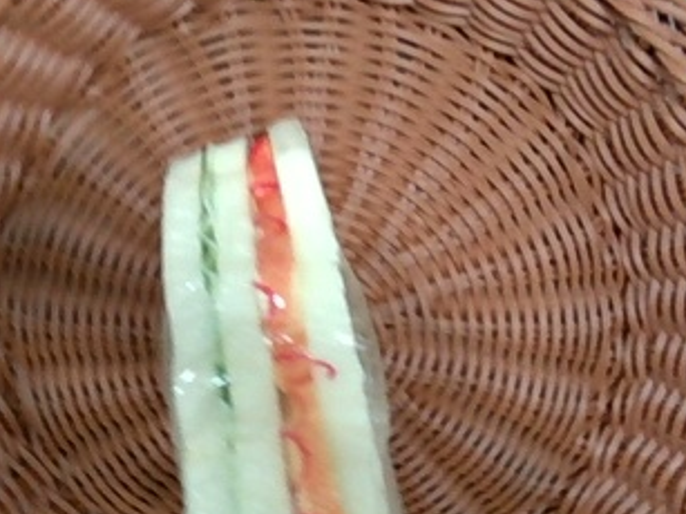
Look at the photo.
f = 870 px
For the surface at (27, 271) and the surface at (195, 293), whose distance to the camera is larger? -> Farther: the surface at (27, 271)
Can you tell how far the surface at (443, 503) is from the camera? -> It's 30.7cm away.
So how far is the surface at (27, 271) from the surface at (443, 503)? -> Roughly 16.7cm in a straight line.
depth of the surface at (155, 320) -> It's about 29.1cm away.
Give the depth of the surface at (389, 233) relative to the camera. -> 29.1cm from the camera.
